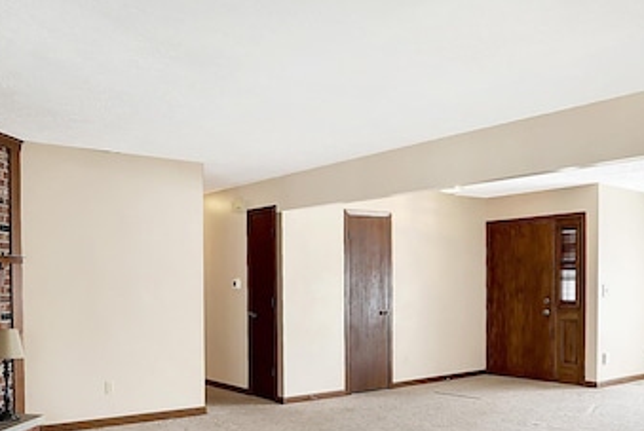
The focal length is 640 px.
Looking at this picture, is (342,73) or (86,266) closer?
(342,73)

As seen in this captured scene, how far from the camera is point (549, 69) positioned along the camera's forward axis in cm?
354

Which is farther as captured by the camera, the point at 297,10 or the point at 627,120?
the point at 627,120

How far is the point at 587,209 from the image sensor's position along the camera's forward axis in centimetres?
777

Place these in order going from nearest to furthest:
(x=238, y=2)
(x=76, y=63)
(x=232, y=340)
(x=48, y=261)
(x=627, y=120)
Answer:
(x=238, y=2) < (x=76, y=63) < (x=627, y=120) < (x=48, y=261) < (x=232, y=340)

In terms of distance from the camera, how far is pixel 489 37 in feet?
10.1

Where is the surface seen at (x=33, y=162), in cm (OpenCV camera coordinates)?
(-234, -43, 510)

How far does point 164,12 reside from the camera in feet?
8.88

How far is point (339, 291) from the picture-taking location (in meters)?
7.12

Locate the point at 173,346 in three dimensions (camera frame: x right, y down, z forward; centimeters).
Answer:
(-136, 120, 569)

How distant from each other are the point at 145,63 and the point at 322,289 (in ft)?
13.4

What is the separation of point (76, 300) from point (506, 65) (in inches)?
147

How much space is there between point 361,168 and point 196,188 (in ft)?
5.02

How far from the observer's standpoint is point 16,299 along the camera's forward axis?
15.8 ft

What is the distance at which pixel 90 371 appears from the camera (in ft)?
17.1

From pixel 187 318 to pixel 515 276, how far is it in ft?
15.3

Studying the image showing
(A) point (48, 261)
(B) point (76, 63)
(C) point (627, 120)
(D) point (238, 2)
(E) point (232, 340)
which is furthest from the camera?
(E) point (232, 340)

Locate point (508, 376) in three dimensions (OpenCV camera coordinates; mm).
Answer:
(2437, 2144, 8488)

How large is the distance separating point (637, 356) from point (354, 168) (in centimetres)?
472

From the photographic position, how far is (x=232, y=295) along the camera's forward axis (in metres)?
7.33

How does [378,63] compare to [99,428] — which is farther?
[99,428]

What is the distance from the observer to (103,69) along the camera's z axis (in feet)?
11.1

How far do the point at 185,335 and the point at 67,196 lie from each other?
5.28 feet
